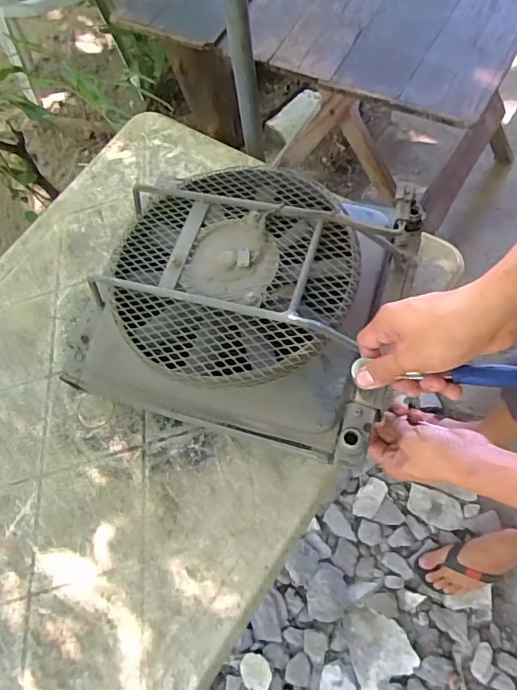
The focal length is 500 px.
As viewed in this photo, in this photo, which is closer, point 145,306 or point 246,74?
point 145,306

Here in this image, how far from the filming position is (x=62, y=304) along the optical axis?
724 millimetres

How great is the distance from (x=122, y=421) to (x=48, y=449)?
0.333 ft

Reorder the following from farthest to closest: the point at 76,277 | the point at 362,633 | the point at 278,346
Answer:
the point at 362,633 > the point at 76,277 > the point at 278,346

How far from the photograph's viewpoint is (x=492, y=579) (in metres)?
1.116

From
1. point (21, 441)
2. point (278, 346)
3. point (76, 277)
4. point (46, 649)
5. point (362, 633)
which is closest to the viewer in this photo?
point (278, 346)

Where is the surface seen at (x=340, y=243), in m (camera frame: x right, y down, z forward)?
(0.086, -0.107, 0.522)

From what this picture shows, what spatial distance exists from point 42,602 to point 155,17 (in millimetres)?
872

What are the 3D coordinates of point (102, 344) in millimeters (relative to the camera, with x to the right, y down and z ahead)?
(-186, 0, 592)

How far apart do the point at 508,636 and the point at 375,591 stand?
301 mm

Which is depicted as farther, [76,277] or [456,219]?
[456,219]

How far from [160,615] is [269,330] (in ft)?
1.107

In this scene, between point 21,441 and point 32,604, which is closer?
point 32,604

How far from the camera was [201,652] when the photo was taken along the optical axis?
0.527 meters

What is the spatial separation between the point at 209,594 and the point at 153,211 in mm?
437

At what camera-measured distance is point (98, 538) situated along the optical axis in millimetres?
585

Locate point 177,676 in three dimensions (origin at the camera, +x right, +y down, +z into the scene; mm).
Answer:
(-85, 347, 520)

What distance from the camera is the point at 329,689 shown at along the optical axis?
1110 millimetres

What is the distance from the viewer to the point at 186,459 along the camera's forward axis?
609 millimetres

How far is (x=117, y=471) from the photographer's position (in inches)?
24.17

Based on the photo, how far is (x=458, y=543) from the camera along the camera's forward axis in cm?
117.5

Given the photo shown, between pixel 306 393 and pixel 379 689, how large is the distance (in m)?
0.945

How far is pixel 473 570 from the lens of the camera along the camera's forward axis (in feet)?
3.675
